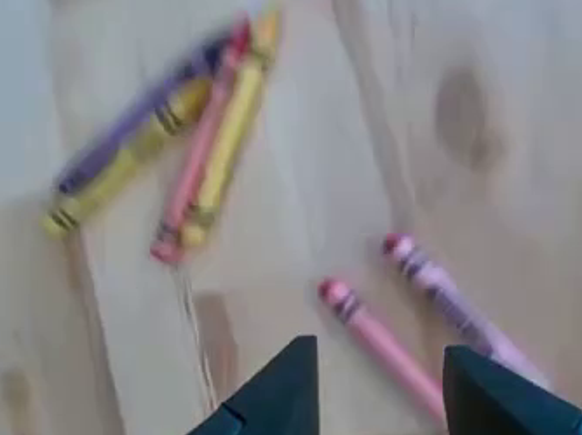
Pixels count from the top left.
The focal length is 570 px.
Input: Which side of the image would the pink crayon at (375, 336) move toward on its way to the yellow crayon at (239, 112), the left or the right?
Output: left
Input: Up or down: where is the red crayon at (166, 251) in the image relative to the yellow crayon at (239, 112)?
Output: down
Input: For the yellow crayon at (239, 112) to reach the pink crayon at (375, 336), which vertical direction in the image does it need to move?
Output: down
